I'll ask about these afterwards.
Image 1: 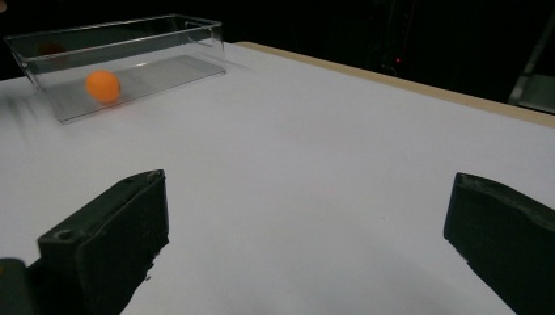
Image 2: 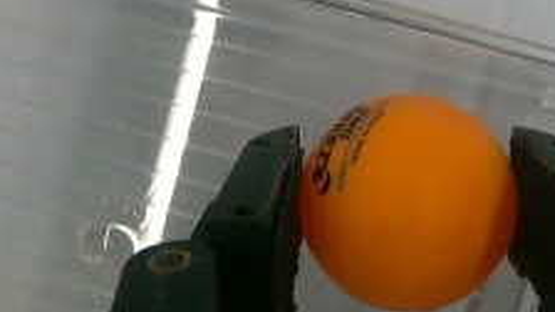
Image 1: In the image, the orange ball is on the left.
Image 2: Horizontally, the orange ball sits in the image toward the right.
